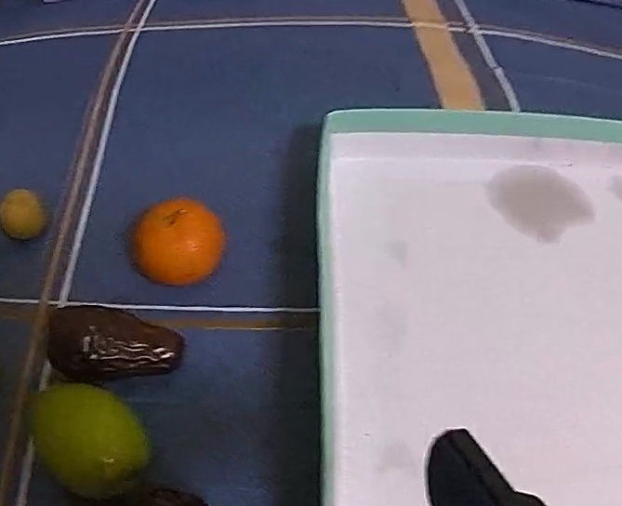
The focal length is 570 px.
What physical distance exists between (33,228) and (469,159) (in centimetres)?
22.6

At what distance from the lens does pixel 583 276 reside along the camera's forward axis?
25.4cm

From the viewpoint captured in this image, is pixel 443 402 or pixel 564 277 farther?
pixel 564 277

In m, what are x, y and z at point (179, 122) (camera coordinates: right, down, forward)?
(-0.072, -0.074, 0.311)

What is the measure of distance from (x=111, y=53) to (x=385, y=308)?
0.25 meters

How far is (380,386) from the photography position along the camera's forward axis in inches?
8.74

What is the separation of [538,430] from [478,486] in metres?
0.14

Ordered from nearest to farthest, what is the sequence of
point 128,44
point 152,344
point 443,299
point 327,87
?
point 152,344, point 443,299, point 327,87, point 128,44

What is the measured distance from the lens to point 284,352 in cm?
23.2

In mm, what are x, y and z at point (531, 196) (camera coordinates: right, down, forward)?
(115, -29, 281)

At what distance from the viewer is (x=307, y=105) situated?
0.32 m

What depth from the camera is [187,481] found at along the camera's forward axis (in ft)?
0.65

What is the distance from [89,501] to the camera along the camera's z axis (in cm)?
19.1

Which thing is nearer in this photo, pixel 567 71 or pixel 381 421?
pixel 381 421

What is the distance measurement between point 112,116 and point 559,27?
0.33 meters

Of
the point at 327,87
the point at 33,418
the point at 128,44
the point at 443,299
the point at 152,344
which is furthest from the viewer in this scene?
the point at 128,44

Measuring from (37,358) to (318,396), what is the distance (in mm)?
122

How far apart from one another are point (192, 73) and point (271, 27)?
0.234ft

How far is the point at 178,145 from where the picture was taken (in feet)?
0.98

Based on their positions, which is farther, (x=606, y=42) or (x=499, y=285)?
(x=606, y=42)

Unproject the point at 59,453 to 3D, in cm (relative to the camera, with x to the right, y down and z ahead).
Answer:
(-8.5, 7.0, 17.5)

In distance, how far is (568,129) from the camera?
0.923 feet

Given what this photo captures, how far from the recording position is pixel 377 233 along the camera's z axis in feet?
0.87
